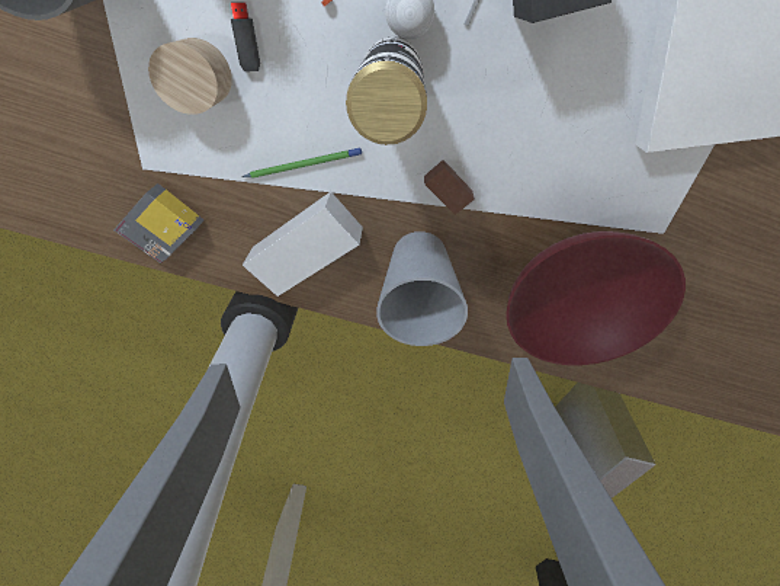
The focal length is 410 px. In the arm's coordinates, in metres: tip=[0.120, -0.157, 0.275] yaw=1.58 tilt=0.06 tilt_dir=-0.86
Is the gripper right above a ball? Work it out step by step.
Ball: at (410, 10)
Going straight down, the gripper lands at: (396, 116)
Offset right in the image ≈ 0.012 m
Offset up in the image ≈ 0.091 m
Image right, in the arm's axes = (cos(yaw), sin(yaw)) = (cos(1.58), sin(1.58)) = (-0.009, 1.000)
Image up, in the arm's axes = (-sin(yaw), cos(yaw)) = (-1.000, -0.009)
Move = offset right × image right + offset up × image up = 0.012 × (-0.009, 1.000) + 0.091 × (-1.000, -0.009) = (-0.091, 0.011) m
Goal = tip + move = (0.120, -0.157) + (-0.091, 0.011) = (0.029, -0.146) m
Distance to move = √((-0.091)² + 0.011²) = 0.092 m
Lined up (within 0.02 m)? 0.092 ≥ 0.02, so no
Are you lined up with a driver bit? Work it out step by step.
Driver bit: at (477, 0)
Going straight down, the gripper lands at: (396, 116)
Offset right in the image ≈ 0.068 m
Offset up in the image ≈ 0.096 m
Image right, in the arm's axes = (cos(yaw), sin(yaw)) = (cos(1.58), sin(1.58)) = (-0.009, 1.000)
Image up, in the arm's axes = (-sin(yaw), cos(yaw)) = (-1.000, -0.009)
Move = offset right × image right + offset up × image up = 0.068 × (-0.009, 1.000) + 0.096 × (-1.000, -0.009) = (-0.097, 0.067) m
Goal = tip + move = (0.120, -0.157) + (-0.097, 0.067) = (0.023, -0.090) m
Distance to move = √((-0.097)² + 0.067²) = 0.118 m
Lined up (within 0.02 m)? 0.118 ≥ 0.02, so no
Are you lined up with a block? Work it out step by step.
Block: at (449, 186)
Going straight down, the gripper lands at: (396, 116)
Offset right in the image ≈ 0.054 m
Offset up in the image ≈ -0.064 m
Image right, in the arm's axes = (cos(yaw), sin(yaw)) = (cos(1.58), sin(1.58)) = (-0.009, 1.000)
Image up, in the arm's axes = (-sin(yaw), cos(yaw)) = (-1.000, -0.009)
Move = offset right × image right + offset up × image up = 0.054 × (-0.009, 1.000) + (-0.064) × (-1.000, -0.009) = (0.064, 0.055) m
Goal = tip + move = (0.120, -0.157) + (0.064, 0.055) = (0.184, -0.102) m
Distance to move = √(0.064² + 0.055²) = 0.084 m
Lined up (within 0.02 m)? 0.084 ≥ 0.02, so no
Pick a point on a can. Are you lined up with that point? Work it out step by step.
Can: at (388, 93)
Going straight down, the gripper lands at: (396, 116)
Offset right in the image ≈ -0.002 m
Offset up in the image ≈ 0.051 m
Image right, in the arm's axes = (cos(yaw), sin(yaw)) = (cos(1.58), sin(1.58)) = (-0.009, 1.000)
Image up, in the arm's axes = (-sin(yaw), cos(yaw)) = (-1.000, -0.009)
Move = offset right × image right + offset up × image up = -0.002 × (-0.009, 1.000) + 0.051 × (-1.000, -0.009) = (-0.051, -0.002) m
Goal = tip + move = (0.120, -0.157) + (-0.051, -0.002) = (0.069, -0.159) m
Distance to move = √((-0.051)² + (-0.002)²) = 0.051 m
Lined up (within 0.02 m)? 0.051 ≥ 0.02, so no
